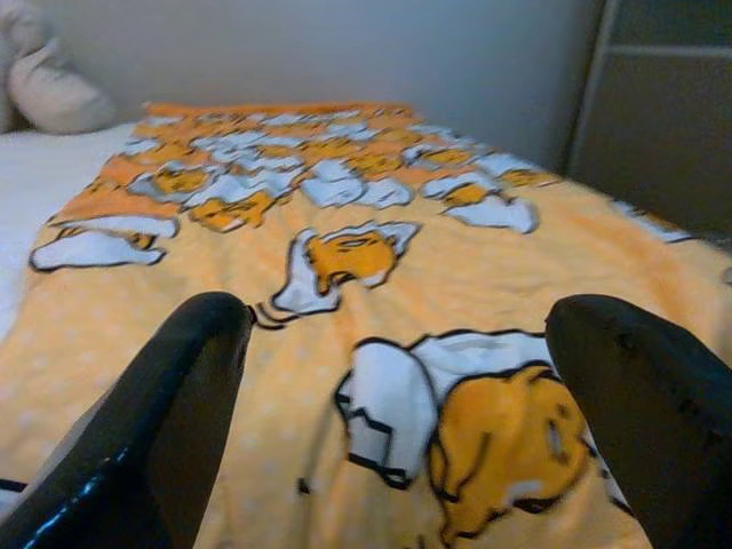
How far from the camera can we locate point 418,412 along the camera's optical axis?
0.350 meters

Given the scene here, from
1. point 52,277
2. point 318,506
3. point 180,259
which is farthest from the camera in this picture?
point 180,259

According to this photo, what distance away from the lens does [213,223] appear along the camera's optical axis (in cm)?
59.2

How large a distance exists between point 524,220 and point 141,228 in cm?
48.4

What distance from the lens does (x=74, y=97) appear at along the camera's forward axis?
3.583 ft

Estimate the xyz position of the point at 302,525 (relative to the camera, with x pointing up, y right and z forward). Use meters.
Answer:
(-0.175, -0.043, 0.323)

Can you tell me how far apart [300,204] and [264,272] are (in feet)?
0.687

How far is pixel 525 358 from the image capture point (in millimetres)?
388

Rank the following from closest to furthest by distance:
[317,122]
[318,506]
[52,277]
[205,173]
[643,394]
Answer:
[643,394], [318,506], [52,277], [205,173], [317,122]

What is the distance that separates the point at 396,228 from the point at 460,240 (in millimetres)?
82

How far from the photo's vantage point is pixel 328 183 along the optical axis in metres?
0.739

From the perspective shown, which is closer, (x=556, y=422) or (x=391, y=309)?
(x=556, y=422)

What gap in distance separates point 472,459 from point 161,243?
40.7 centimetres

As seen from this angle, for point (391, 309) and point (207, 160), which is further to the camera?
point (207, 160)

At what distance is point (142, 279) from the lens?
1.414 feet

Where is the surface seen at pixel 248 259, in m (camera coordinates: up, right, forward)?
(0.016, -0.125, 0.502)

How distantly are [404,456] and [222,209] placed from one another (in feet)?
1.412

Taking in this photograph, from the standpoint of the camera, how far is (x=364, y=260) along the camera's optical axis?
502 mm

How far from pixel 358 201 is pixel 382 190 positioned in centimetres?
6.3

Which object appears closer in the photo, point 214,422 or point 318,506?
point 214,422

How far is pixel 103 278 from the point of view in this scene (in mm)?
411

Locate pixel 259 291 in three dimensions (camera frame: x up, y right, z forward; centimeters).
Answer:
(-1.7, -10.0, 44.1)

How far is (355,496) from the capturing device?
1.082ft
